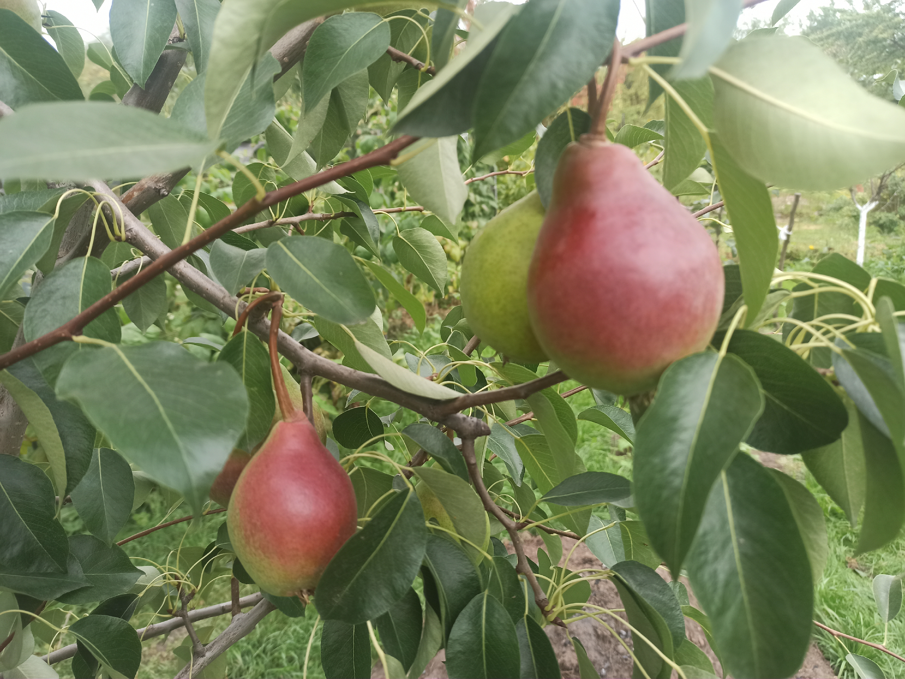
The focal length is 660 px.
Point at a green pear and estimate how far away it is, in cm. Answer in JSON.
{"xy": [504, 280], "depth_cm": 27.8}
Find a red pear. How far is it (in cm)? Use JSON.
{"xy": [620, 272], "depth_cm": 22.4}
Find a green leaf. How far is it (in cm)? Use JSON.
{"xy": [690, 444], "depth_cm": 21.4}
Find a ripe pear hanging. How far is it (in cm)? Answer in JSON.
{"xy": [290, 500], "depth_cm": 31.2}
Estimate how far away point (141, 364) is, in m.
0.259
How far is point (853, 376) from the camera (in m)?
0.245
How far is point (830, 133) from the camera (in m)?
0.229
